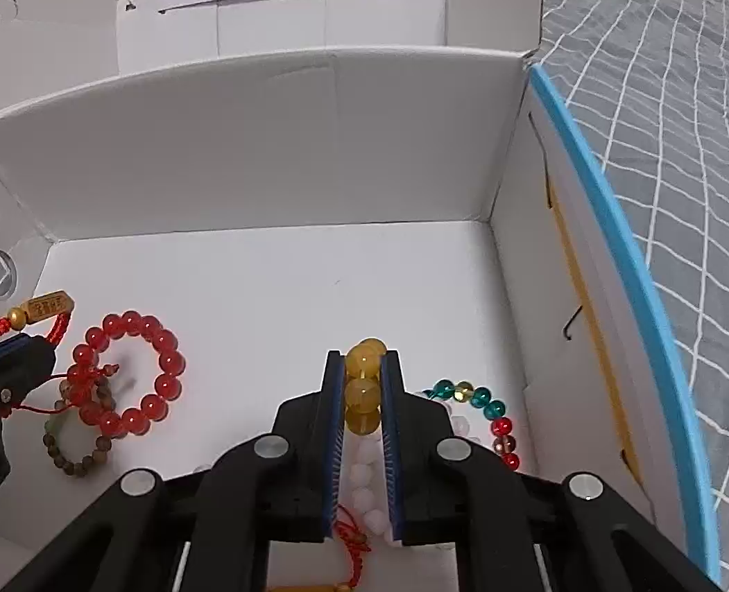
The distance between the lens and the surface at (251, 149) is 21.2 cm.
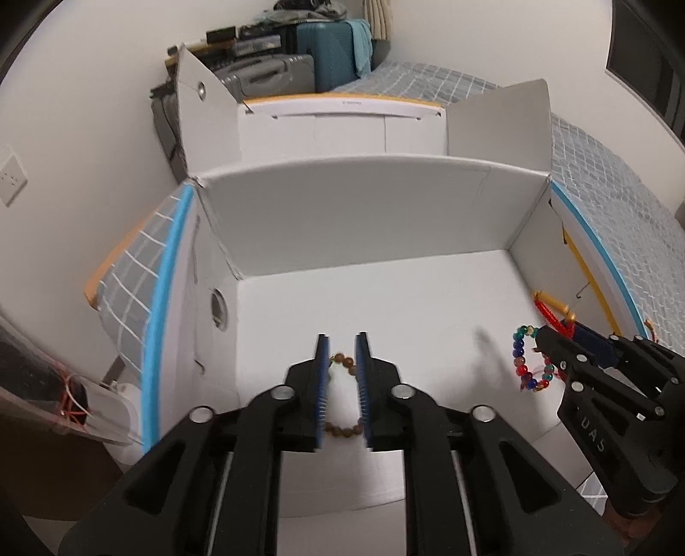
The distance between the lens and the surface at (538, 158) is 20.6 cm.
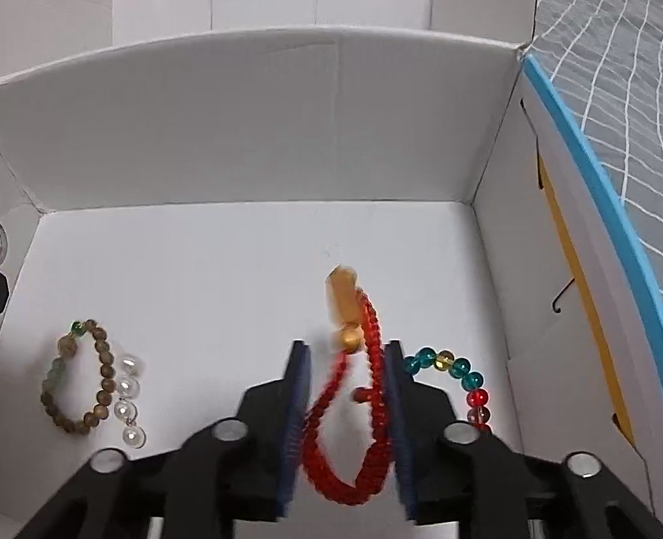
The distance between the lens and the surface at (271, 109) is 20.1 cm.
